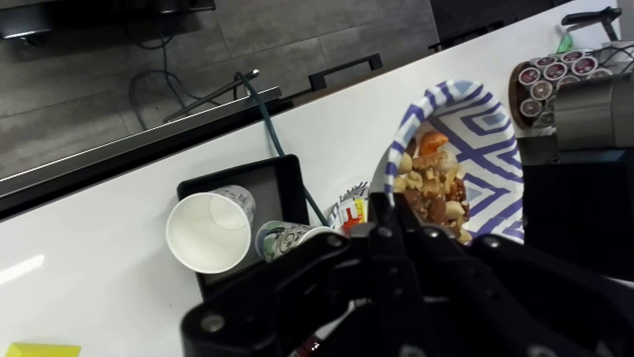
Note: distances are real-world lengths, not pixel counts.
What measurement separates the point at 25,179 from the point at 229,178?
230mm

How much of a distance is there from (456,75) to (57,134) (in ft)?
3.781

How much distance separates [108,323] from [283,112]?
36.4 centimetres

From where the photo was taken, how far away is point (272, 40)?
5.028 feet

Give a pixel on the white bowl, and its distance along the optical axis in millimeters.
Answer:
(488,164), 210 millimeters

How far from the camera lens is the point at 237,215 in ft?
1.699

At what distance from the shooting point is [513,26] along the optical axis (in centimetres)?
100.5

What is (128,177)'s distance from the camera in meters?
0.442

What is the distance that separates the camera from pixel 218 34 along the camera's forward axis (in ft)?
4.575

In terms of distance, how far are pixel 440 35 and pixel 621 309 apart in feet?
7.861

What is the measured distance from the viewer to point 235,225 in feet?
1.684

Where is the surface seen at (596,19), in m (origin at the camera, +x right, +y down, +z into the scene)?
(0.909, -0.526, 1.195)

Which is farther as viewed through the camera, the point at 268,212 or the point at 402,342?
the point at 268,212

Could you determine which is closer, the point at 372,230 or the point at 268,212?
the point at 372,230

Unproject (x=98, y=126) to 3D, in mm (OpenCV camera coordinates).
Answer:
(-710, -171, 1168)

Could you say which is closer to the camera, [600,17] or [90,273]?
[90,273]

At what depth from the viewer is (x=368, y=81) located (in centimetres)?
68.4

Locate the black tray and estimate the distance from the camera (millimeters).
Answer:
(290,194), 543 millimeters

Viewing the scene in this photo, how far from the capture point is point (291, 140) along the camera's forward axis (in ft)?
1.912
